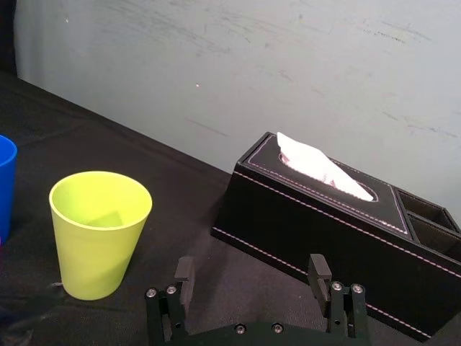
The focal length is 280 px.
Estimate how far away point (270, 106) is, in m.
0.64
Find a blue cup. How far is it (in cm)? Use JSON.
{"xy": [9, 151], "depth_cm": 21.2}
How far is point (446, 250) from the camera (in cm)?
32.4
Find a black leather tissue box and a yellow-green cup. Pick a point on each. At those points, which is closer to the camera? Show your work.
Black leather tissue box: at (394, 244), depth: about 24.7 cm
Yellow-green cup: at (99, 208), depth: about 22.4 cm
Compare the depths: 22.4 < 24.7
Closer: yellow-green cup
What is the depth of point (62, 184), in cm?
18.9
